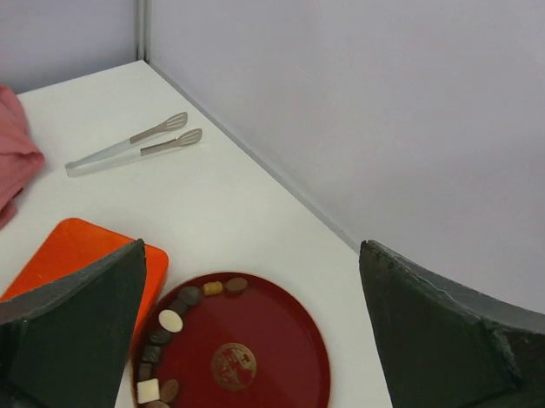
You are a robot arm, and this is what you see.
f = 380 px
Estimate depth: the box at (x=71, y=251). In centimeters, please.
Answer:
54.6 cm
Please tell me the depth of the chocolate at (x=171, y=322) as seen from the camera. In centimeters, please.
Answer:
56.9 cm
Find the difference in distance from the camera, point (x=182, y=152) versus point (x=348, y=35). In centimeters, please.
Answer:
20.2 cm
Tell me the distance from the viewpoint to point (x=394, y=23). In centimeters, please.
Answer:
56.0 cm
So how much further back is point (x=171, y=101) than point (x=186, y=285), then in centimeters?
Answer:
29.3 cm
